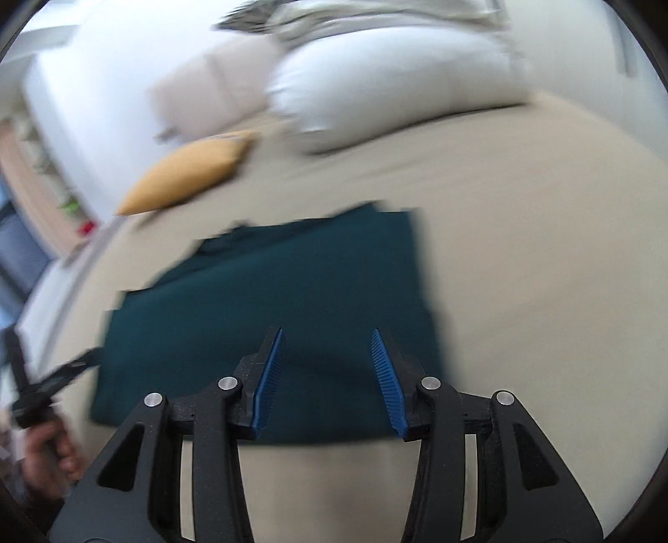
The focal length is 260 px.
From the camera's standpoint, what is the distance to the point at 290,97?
0.378m

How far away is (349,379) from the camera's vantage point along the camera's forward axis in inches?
6.97

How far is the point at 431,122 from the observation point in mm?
417

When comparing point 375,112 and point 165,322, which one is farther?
point 375,112

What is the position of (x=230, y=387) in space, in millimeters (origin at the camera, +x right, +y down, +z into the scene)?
(-32, 36, 75)

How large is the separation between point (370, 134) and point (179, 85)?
6.064ft

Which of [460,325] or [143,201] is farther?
[143,201]

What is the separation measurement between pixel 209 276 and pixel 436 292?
0.291 meters

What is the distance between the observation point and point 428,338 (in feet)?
0.585

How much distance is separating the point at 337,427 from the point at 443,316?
11.5 cm

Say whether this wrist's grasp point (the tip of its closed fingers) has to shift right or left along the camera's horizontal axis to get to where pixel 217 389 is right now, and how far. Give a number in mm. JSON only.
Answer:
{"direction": "left", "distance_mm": 37}

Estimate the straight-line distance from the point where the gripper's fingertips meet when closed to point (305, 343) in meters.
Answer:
0.086

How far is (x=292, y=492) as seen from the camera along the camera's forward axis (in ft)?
0.436

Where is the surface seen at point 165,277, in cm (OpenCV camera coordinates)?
(-29.3, 0.0, 40.2)

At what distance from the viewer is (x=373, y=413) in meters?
0.157

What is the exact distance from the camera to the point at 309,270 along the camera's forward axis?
26.7 cm

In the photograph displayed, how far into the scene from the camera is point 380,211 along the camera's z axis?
0.961ft

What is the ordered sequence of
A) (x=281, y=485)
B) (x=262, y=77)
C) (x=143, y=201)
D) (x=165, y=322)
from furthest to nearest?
(x=262, y=77)
(x=143, y=201)
(x=165, y=322)
(x=281, y=485)

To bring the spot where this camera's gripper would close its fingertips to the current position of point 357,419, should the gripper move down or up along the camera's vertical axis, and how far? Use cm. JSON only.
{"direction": "down", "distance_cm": 6.2}

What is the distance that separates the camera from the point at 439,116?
42.1cm

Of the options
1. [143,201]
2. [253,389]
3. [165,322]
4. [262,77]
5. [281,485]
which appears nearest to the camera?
[253,389]

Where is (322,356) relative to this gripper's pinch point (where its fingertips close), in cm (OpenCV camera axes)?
(-0.4, 2.6, 6.6)

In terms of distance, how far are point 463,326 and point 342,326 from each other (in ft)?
0.316

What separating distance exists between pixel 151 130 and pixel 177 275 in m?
2.133

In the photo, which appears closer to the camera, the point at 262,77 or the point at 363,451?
the point at 363,451

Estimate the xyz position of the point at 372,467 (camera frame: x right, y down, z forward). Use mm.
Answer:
(30, 125, 134)

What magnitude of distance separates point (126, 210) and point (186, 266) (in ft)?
1.572
